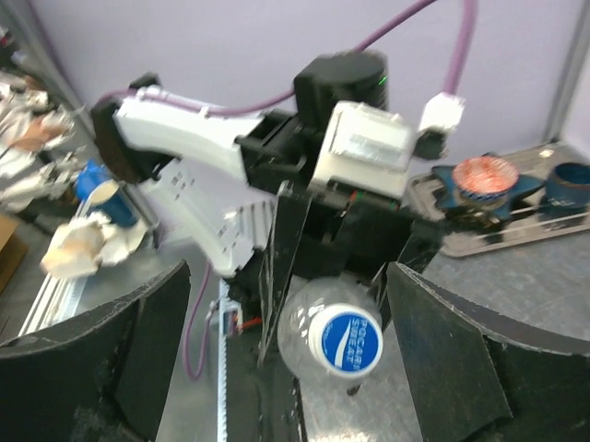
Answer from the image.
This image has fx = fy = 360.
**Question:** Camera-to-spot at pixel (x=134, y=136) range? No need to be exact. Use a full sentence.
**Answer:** Relative to the camera, the spot at pixel (x=134, y=136) sits at a depth of 43 cm.

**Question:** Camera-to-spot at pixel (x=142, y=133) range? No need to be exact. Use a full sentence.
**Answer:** Relative to the camera, the spot at pixel (x=142, y=133) sits at a depth of 42 cm.

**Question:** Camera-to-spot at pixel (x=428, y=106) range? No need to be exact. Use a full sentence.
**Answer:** Relative to the camera, the spot at pixel (x=428, y=106) sits at a depth of 20 cm.

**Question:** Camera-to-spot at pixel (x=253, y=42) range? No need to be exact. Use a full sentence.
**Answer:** Relative to the camera, the spot at pixel (x=253, y=42) sits at a depth of 67 cm.

